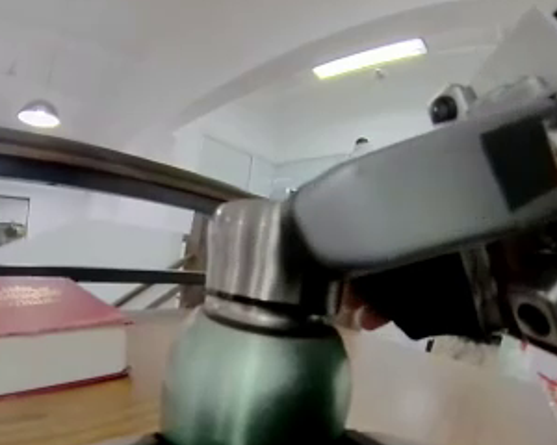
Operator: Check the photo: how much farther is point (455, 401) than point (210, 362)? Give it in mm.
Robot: 155 mm
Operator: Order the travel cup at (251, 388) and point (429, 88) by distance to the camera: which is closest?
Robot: the travel cup at (251, 388)
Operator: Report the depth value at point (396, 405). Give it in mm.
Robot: 218 mm
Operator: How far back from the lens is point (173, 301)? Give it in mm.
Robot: 2130 mm
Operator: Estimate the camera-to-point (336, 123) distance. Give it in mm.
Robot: 3779 mm
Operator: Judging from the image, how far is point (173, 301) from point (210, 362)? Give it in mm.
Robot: 2291 mm
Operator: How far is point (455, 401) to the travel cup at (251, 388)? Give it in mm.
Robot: 289 mm
